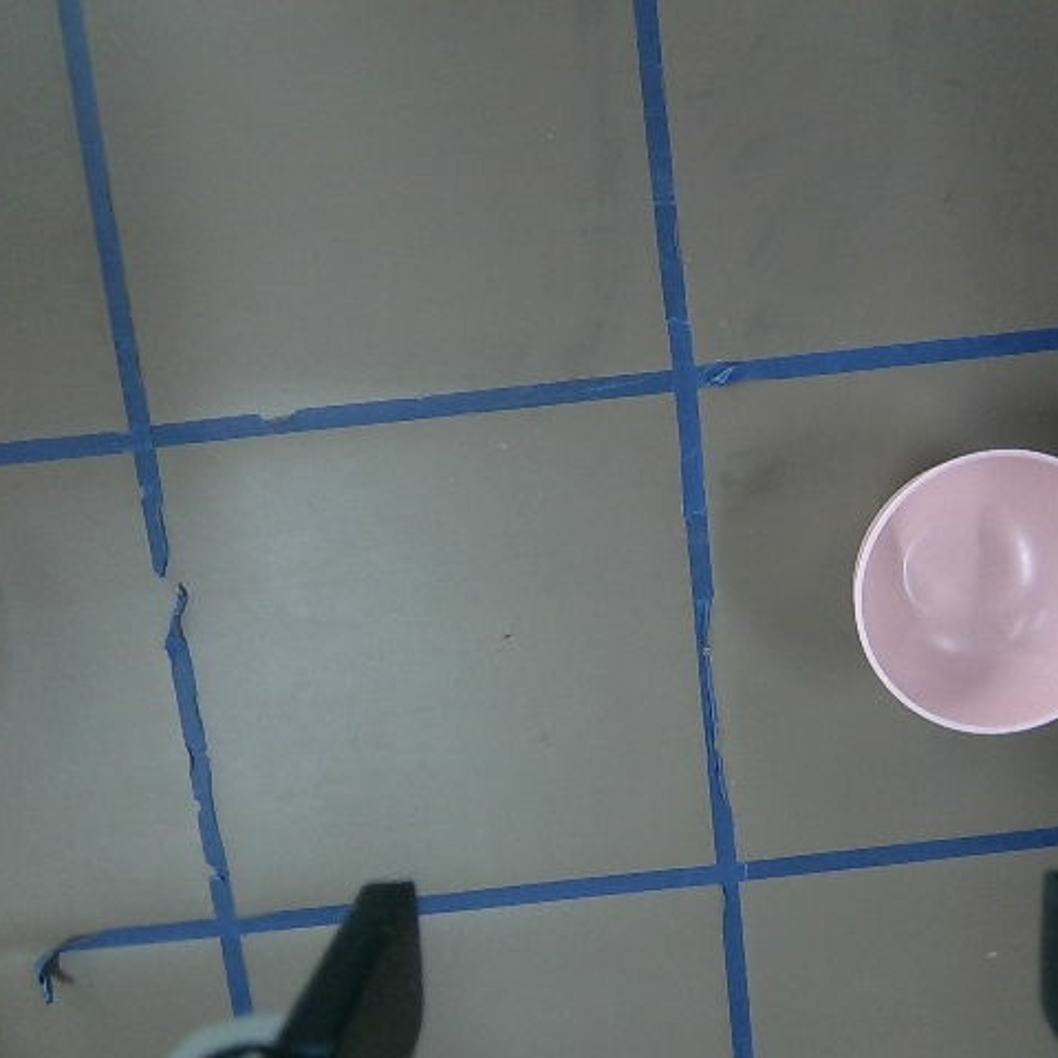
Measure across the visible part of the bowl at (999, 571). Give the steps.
Real size ≈ 12.0 cm
Opposite edges: (998, 450), (998, 732)
Size in the image = 732 − 450 = 282 px
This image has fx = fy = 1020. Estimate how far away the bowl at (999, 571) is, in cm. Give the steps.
Distance from the camera = focal length × real size / size in the image = 1020 × 12.0 / 282 = 43.4 cm
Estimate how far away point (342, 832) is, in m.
0.49
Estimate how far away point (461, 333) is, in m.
0.45
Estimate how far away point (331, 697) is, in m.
0.48
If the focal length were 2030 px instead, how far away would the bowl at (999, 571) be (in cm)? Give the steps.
Distance from the camera = focal length × real size / size in the image = 2030 × 12.0 / 282 = 86.4 cm
